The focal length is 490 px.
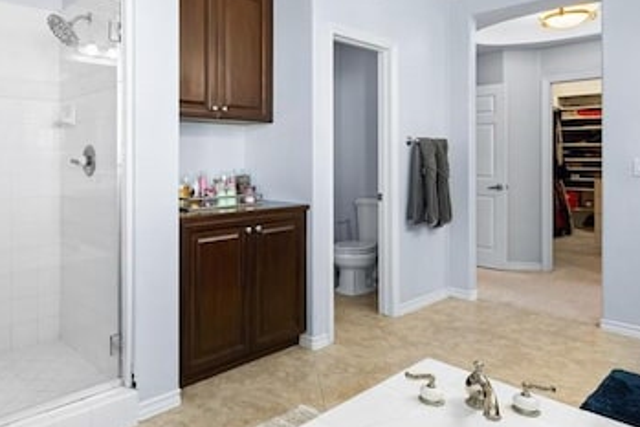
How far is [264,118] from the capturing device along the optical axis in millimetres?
3139

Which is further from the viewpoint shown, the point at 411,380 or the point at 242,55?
the point at 242,55

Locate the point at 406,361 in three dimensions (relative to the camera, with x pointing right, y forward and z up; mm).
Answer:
(448, 3084, -819)

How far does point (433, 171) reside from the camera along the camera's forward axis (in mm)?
3946

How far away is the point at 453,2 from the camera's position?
421cm

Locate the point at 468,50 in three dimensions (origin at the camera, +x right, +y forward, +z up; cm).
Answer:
(118, 418, 136)

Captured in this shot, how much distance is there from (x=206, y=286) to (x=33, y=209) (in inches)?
40.5

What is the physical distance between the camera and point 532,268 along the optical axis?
565 cm

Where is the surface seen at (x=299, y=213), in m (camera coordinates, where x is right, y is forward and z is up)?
(-0.15, 3.03, 0.01)

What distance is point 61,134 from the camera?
94.6 inches

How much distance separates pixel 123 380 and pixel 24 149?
1.30m

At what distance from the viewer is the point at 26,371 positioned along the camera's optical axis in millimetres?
2312

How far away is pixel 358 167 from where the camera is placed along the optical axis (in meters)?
4.83

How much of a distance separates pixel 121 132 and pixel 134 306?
80 centimetres

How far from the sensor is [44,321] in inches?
100

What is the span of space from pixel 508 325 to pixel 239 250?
2092 millimetres

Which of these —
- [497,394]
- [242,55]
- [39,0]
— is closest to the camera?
[497,394]

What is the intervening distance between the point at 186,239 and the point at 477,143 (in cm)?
413

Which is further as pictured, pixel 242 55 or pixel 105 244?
pixel 242 55

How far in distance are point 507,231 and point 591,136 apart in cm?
339

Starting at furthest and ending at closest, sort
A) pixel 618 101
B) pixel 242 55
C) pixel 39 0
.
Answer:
pixel 618 101
pixel 242 55
pixel 39 0

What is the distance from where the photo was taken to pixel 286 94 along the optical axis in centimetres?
313

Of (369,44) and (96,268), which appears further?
(369,44)
